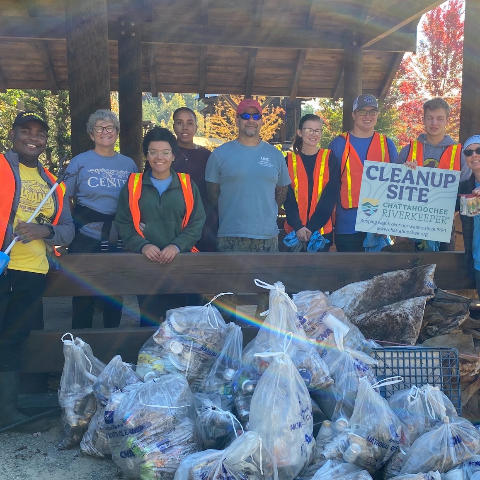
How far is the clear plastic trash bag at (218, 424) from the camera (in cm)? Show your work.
Edge pixels: (216, 393), (216, 449)
True size ~ 29.6 cm
Apparent size = 449 - 393 = 56 px
Focal length ~ 620 px
Distance = focal length * true size / apparent size = 620 * 29.6 / 56 = 327.7 cm
